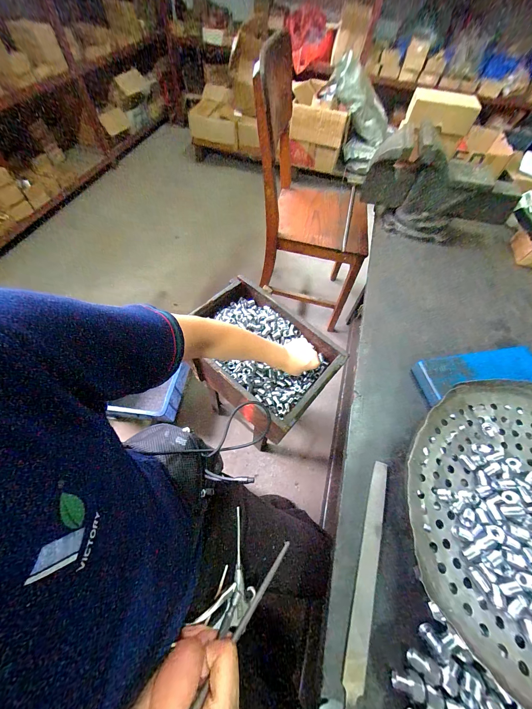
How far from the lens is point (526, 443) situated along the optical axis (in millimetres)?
390

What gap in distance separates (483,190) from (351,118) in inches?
62.60

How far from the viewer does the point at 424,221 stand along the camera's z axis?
2.262 ft

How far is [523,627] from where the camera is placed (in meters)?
0.279

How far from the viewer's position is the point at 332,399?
104.8 cm

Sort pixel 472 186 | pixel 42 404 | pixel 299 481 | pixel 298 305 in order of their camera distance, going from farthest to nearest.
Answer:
pixel 298 305
pixel 299 481
pixel 472 186
pixel 42 404

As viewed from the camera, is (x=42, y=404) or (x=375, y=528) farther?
(x=375, y=528)

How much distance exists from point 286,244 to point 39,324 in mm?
872

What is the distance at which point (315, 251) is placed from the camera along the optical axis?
944 mm

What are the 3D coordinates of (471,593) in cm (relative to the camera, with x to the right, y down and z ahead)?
(24.0, 27.8, 29.6)

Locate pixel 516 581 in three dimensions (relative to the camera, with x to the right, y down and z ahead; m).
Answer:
(0.285, 0.258, 0.288)

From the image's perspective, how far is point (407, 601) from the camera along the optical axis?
1.078 ft

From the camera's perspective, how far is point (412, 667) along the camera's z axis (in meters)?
0.288

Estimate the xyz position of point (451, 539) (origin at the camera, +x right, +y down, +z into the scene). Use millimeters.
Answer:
(237, 236, 323)

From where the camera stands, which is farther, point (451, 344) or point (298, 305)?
point (298, 305)

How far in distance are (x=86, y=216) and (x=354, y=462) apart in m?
1.403

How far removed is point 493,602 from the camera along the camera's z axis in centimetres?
28.8

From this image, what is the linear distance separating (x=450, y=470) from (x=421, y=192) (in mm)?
685

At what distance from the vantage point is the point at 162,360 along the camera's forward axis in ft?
0.996

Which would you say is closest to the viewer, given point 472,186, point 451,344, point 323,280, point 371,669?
point 371,669

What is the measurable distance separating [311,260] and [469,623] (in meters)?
1.379

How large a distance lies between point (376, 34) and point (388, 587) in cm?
280.6

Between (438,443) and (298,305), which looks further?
(298,305)
